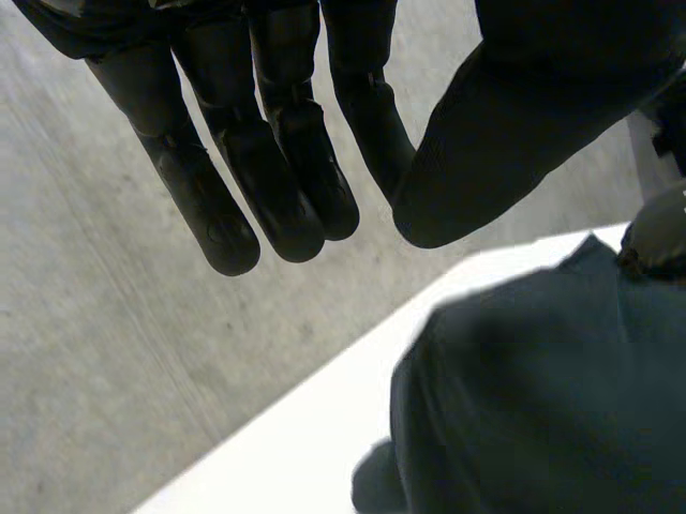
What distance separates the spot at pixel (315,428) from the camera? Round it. 0.54 m.
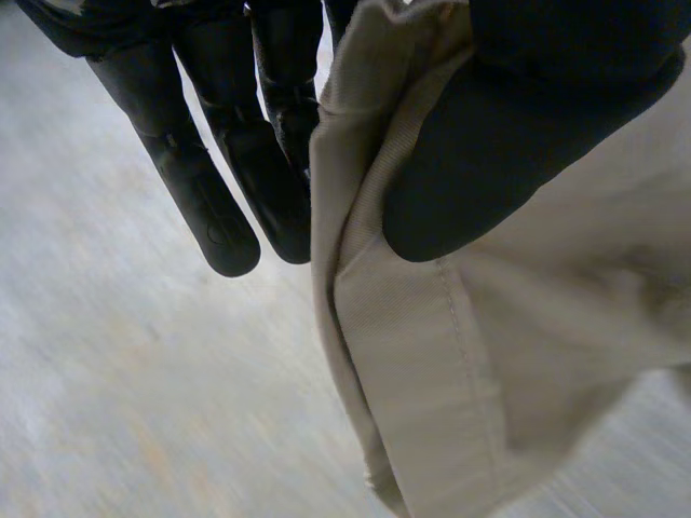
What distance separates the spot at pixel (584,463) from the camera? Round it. 0.49 m.
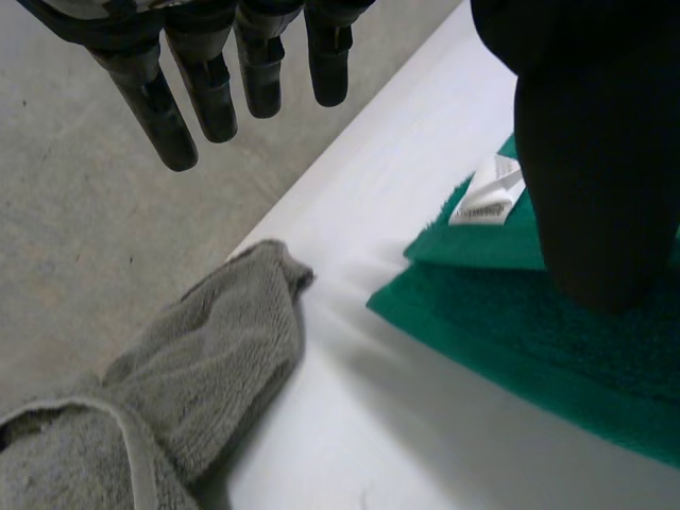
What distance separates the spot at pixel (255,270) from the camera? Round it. 0.31 m.
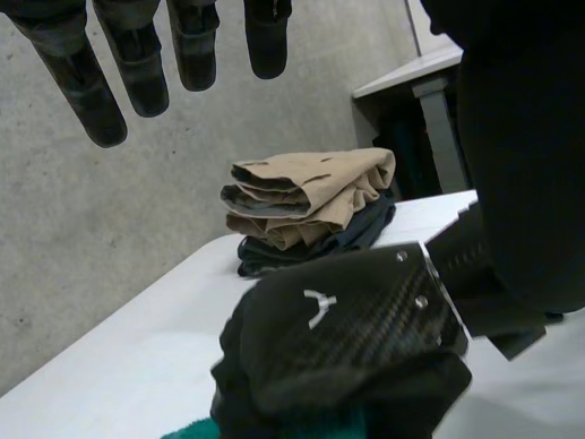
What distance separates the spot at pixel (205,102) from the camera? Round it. 1.06 m.
